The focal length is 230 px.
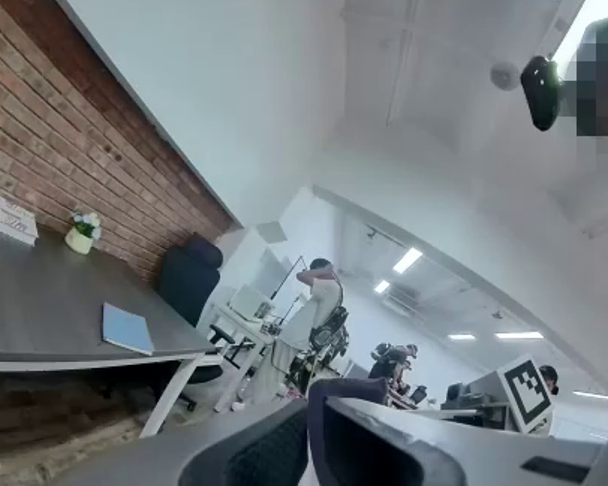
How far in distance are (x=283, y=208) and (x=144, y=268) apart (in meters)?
1.16

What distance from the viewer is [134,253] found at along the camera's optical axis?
1201 millimetres

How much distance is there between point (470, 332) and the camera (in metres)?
4.37

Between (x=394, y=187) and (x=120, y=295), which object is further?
(x=394, y=187)

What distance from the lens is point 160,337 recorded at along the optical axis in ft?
2.16

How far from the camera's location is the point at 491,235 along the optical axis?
1653 millimetres

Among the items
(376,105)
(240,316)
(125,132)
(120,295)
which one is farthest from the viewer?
(376,105)

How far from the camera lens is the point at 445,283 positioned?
3.91m

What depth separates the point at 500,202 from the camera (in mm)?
1750

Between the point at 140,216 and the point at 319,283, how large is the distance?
137.1 cm

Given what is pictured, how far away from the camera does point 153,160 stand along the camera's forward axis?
1.09 m

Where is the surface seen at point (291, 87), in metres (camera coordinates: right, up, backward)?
(-0.095, 1.129, -1.533)

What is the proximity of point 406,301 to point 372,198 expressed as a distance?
4.08 m

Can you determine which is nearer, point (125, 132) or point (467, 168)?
point (125, 132)

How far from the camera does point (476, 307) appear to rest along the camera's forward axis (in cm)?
366.3

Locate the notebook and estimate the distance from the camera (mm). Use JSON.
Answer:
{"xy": [129, 329], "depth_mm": 547}

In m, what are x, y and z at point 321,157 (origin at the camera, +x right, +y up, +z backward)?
(0.166, 0.856, -2.254)

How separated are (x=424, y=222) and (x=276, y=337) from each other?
5.305 ft
